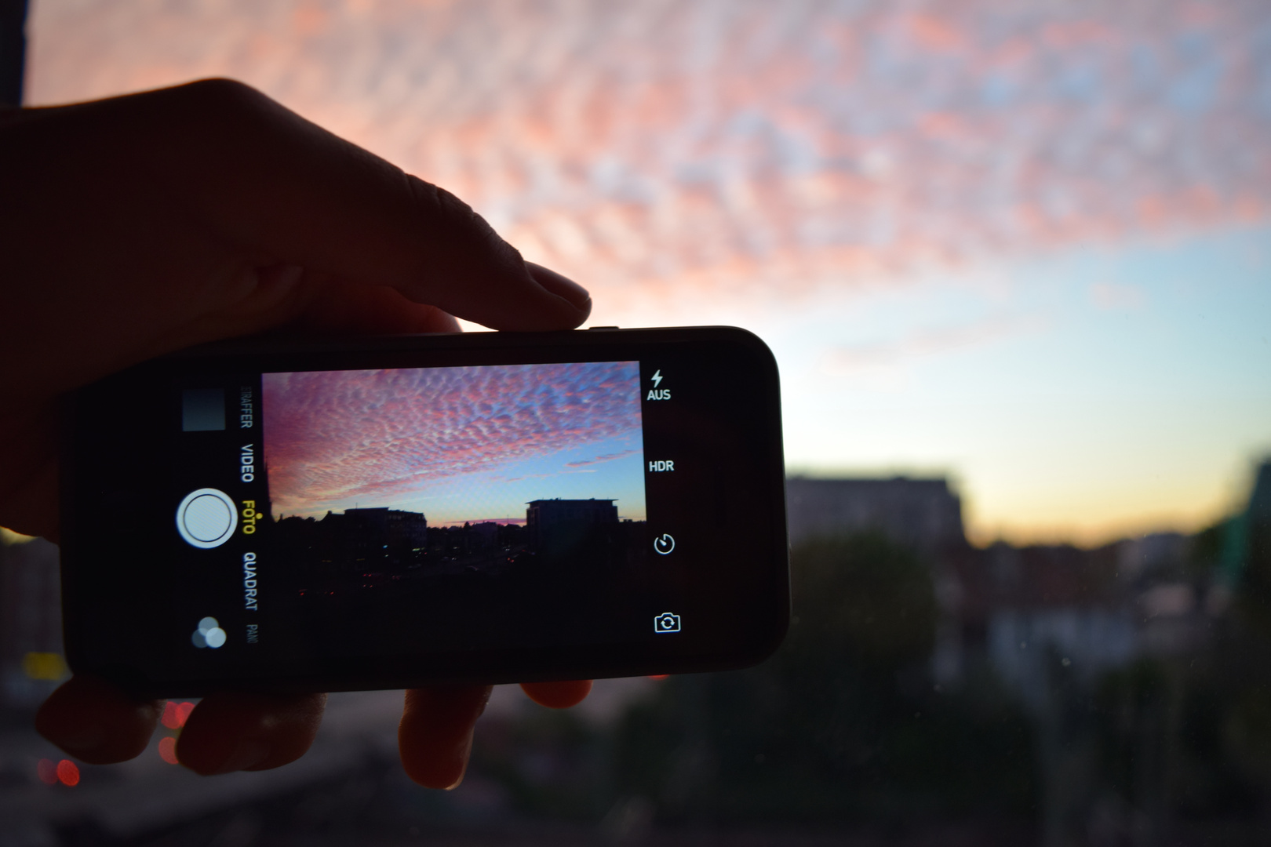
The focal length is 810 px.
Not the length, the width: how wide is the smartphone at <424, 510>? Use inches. 2.6 in.
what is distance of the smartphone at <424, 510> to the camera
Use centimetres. 15.3 cm.
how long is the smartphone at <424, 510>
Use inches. 5.4 in.
